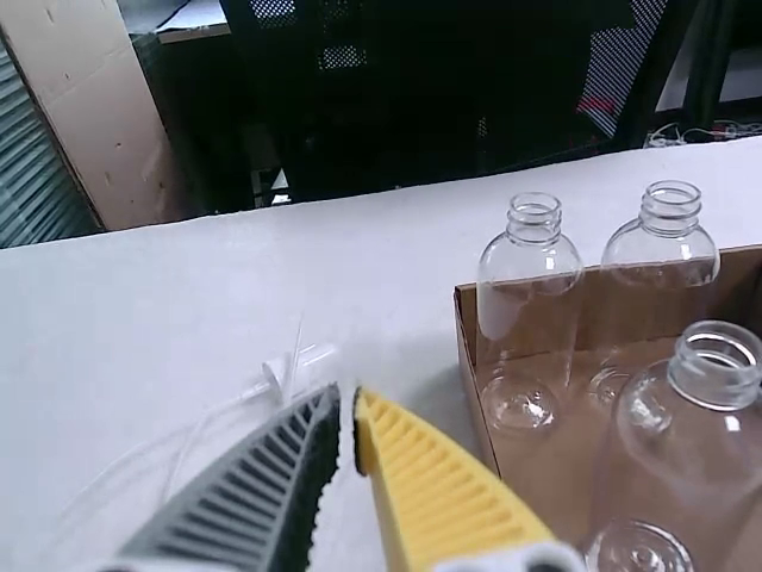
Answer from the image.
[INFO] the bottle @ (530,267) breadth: 1.6 in
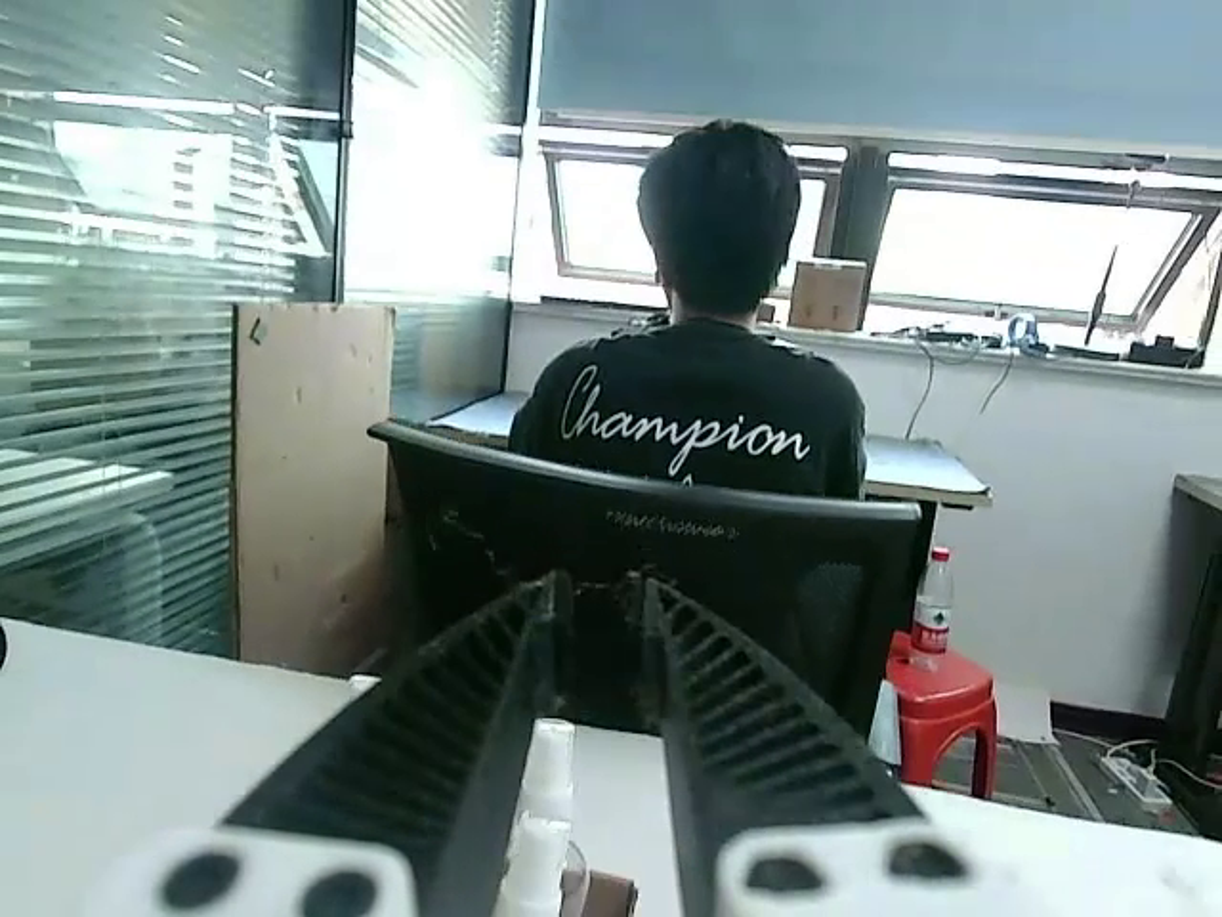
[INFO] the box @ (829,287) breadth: 7.0 in
